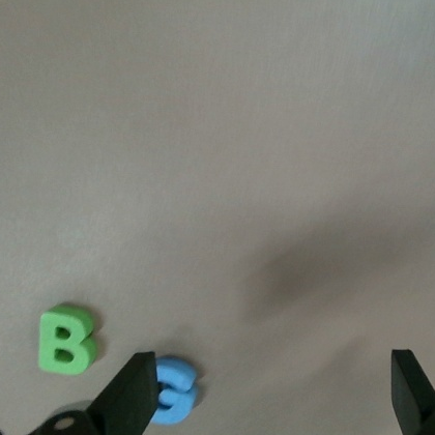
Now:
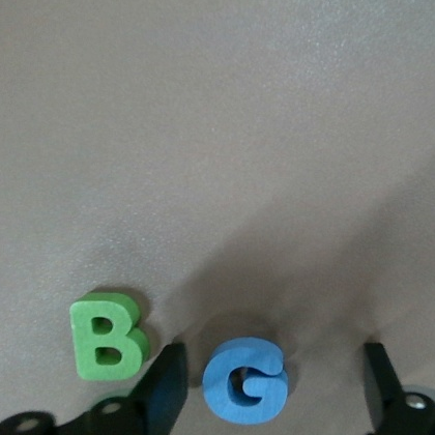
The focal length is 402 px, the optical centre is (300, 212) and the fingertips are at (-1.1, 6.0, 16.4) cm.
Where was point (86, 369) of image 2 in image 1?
[45, 362]
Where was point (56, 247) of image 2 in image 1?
[38, 267]
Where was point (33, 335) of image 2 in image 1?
[9, 329]
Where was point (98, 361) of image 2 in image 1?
[55, 358]
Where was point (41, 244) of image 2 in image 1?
[27, 264]
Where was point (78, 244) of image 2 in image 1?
[55, 268]
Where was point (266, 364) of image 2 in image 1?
[179, 381]
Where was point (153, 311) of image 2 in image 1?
[104, 326]
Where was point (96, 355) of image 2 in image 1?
[55, 354]
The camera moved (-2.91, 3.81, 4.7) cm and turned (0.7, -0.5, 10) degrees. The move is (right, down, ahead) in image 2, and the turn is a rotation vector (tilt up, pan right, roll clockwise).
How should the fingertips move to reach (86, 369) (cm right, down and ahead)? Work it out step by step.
Same point in image 1: (45, 362)
Lens distortion: small
Without the rotation = (45, 362) rotated by (-0.7, 0.5, -10) degrees = (79, 409)
Parallax in y = 409 − 369 = 40 px
Pixels from centre = 409 − 212 = 197 px
Depth = (focal length × move down − pixels from centre × move ahead) / parallax = (402 × 3.81 − 197 × 4.7) / 40 = (1531.62 − 925.9) / 40 = 605.72 / 40 = 15.1 cm
Right of the camera = (x − centre x) × depth / focal length = (86 − 300) × 15.1 / 402 = -8.0 cm
Down from the camera = (y − centre y) × depth / focal length = (369 − 212) × 15.1 / 402 = 5.9 cm
From the fingertips = (right, down, depth) − fingertips = (-8.0, 5.9, 15.1) − (-1.1, 6.0, 16.4) = (-6.9, -0.1, -1.3) cm
Between the fingers? no
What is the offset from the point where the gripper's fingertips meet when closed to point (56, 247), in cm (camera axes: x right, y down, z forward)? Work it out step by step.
Same point in image 1: (38, 267)
Lens distortion: small
Without the rotation = (38, 267) rotated by (-0.7, 0.5, -10) degrees = (56, 316)
Parallax in y = 316 − 247 = 69 px
Pixels from centre = 316 − 212 = 104 px
Depth = (focal length × move down − pixels from centre × move ahead) / parallax = (402 × 3.81 − 104 × 4.7) / 69 = (1531.62 − 488.8) / 69 = 1042.82 / 69 = 15.1 cm
Right of the camera = (x − centre x) × depth / focal length = (56 − 300) × 15.1 / 402 = -9.2 cm
Down from the camera = (y − centre y) × depth / focal length = (247 − 212) × 15.1 / 402 = 1.3 cm
From the fingertips = (right, down, depth) − fingertips = (-9.2, 1.3, 15.1) − (-1.1, 6.0, 16.4) = (-8.1, -4.7, -1.3) cm
Between the fingers? no
